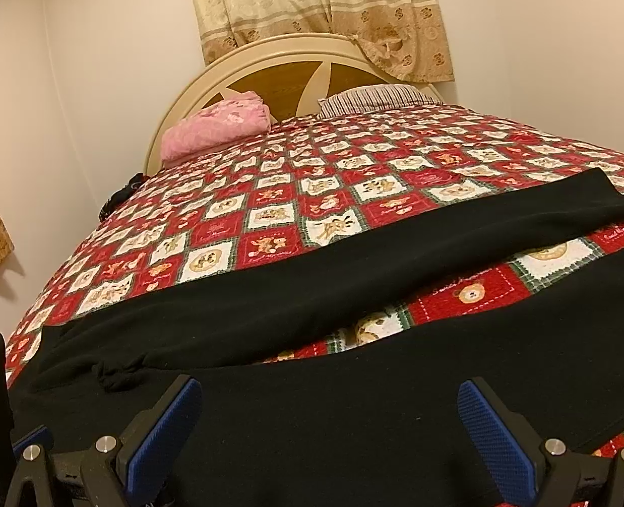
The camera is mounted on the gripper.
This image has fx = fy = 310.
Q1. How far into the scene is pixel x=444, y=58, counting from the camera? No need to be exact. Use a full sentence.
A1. The camera sees pixel x=444, y=58 at a depth of 154 centimetres.

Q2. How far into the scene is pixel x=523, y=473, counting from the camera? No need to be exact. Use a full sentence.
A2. The camera sees pixel x=523, y=473 at a depth of 5 centimetres.

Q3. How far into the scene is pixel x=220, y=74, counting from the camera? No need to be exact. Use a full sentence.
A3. The camera sees pixel x=220, y=74 at a depth of 157 centimetres.

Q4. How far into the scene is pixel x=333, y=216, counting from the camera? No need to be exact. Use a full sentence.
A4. The camera sees pixel x=333, y=216 at a depth of 44 centimetres.

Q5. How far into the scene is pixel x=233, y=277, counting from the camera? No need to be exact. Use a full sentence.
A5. The camera sees pixel x=233, y=277 at a depth of 35 centimetres.

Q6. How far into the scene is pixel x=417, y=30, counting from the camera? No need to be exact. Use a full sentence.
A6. The camera sees pixel x=417, y=30 at a depth of 146 centimetres.

